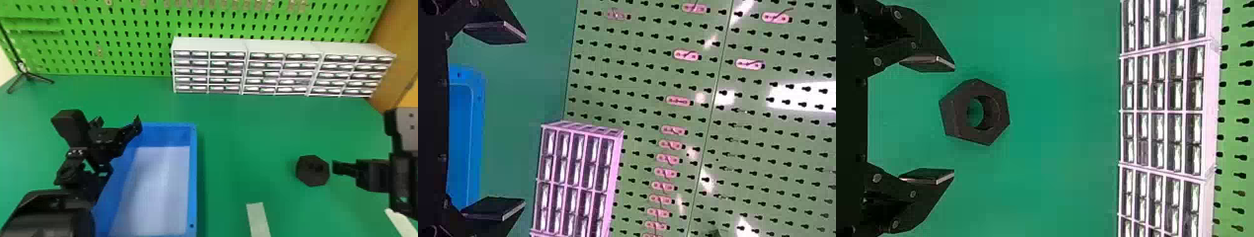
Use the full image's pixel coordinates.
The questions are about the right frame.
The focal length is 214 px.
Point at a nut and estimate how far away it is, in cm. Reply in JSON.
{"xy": [955, 114], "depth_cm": 27.4}
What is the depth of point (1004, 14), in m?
0.38
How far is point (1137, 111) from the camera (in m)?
0.61
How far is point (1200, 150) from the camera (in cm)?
51.1
